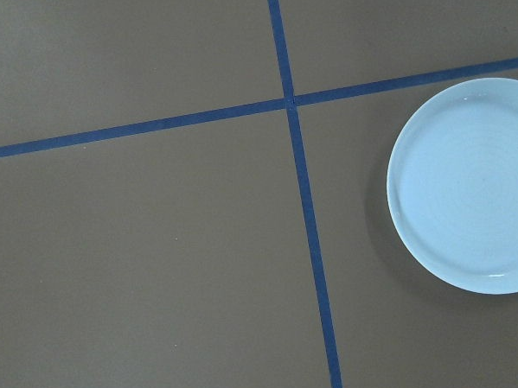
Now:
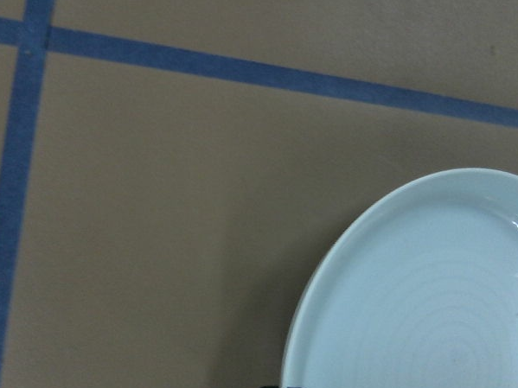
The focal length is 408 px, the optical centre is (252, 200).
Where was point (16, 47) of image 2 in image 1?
[285, 109]
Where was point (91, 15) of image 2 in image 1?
[310, 86]
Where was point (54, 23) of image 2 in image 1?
[295, 94]
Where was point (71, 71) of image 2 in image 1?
[307, 112]
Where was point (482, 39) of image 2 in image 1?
out of view
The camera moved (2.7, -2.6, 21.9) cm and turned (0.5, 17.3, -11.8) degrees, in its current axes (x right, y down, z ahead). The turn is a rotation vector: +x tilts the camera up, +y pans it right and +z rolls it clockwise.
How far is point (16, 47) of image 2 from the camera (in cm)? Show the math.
In image 1: (285, 109)
Lens distortion: small
Corrected for the turn = (285, 109) rotated by (-0.5, -17.3, 11.8) degrees = (179, 107)
Shift in x = 179 - 16 = 163 px
Pixels from centre = 179 - 252 = -73 px
Depth = (focal length * move right - pixels from centre * move ahead) / shift = (408 * 2.7 - (-73) * 21.9) / 163 = (1101.6 - (-1598.7)) / 163 = 2700.3 / 163 = 16.6 cm
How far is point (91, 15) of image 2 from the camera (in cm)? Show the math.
In image 1: (310, 86)
Lens distortion: small
Corrected for the turn = (310, 86) rotated by (-0.5, -17.3, 11.8) degrees = (208, 92)
Shift in x = 208 - 91 = 117 px
Pixels from centre = 208 - 252 = -44 px
Depth = (focal length * move right - pixels from centre * move ahead) / shift = (408 * 2.7 - (-44) * 21.9) / 117 = (1101.6 - (-963.6)) / 117 = 2065.2 / 117 = 17.7 cm
